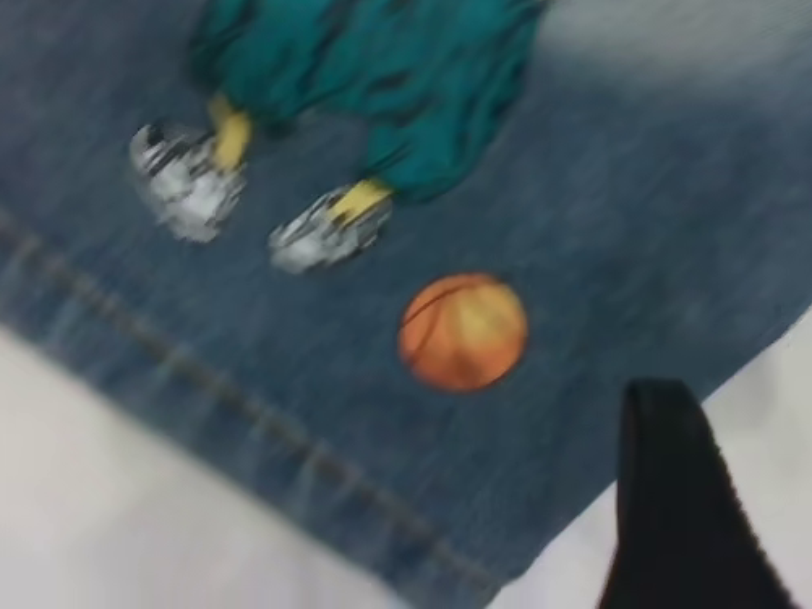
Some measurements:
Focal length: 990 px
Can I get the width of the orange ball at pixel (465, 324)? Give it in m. 0.030 metres
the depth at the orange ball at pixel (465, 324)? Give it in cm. 22.4 centimetres
